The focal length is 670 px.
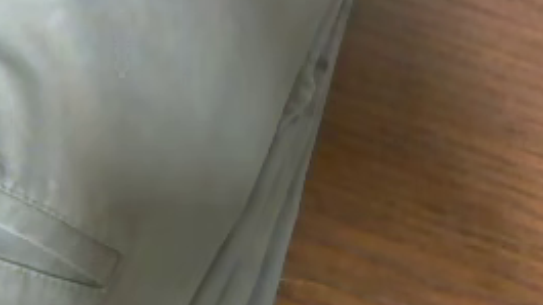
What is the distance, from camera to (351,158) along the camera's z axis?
0.24 metres

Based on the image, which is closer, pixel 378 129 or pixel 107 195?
pixel 107 195

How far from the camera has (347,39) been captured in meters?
0.26

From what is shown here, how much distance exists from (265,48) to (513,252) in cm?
11.3

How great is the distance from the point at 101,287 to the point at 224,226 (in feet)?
0.13

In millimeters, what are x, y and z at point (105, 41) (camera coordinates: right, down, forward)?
(-52, -34, 211)

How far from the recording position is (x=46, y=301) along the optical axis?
0.610 feet

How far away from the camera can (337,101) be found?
0.25 m

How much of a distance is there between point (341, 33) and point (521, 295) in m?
0.12

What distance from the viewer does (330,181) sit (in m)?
0.24

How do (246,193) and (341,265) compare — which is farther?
(341,265)

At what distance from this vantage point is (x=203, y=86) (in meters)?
0.21

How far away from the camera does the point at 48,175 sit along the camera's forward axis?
0.644 ft

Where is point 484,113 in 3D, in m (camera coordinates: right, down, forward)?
(0.079, -0.014, 0.253)

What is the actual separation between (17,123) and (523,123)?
0.18 meters

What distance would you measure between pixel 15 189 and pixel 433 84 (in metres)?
0.15

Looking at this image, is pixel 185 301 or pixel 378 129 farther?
pixel 378 129

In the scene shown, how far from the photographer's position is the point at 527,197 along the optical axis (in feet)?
0.80

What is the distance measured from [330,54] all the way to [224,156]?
0.06 meters

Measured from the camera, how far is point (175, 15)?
218 millimetres

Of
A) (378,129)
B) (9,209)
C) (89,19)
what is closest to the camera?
(9,209)

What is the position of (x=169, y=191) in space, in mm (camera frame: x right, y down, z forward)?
(-31, 12, 200)

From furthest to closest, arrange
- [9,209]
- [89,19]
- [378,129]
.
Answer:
[378,129], [89,19], [9,209]
